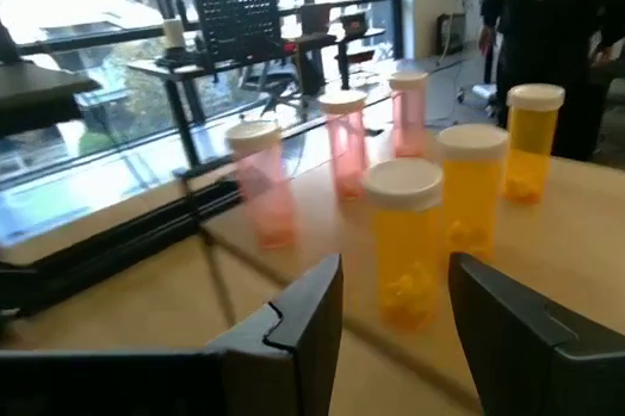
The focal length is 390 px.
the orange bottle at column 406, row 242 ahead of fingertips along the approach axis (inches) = 0.9
